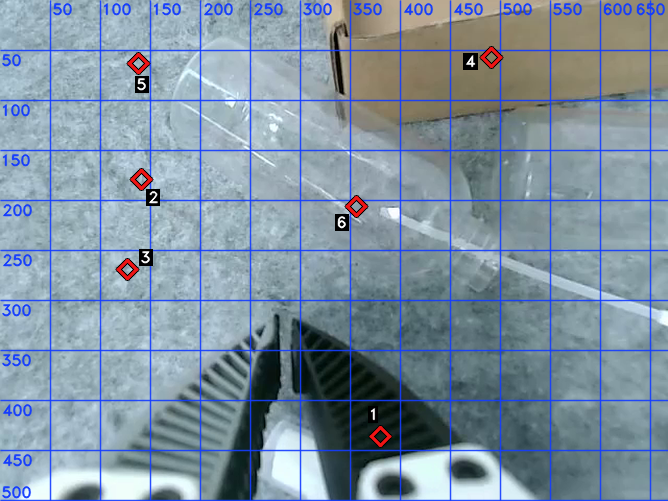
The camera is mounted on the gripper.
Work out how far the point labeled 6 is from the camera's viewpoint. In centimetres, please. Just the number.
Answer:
14.8
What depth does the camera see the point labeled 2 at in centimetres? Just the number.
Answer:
17.0
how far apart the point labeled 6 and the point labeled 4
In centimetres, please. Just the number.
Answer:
6.0
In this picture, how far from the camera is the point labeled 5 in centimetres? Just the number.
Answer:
18.5
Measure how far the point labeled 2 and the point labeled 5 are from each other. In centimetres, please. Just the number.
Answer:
5.0
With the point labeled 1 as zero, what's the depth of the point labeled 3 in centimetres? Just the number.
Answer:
7.4
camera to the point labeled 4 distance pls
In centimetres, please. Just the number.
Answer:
14.4
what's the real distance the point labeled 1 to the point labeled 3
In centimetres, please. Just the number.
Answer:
11.1
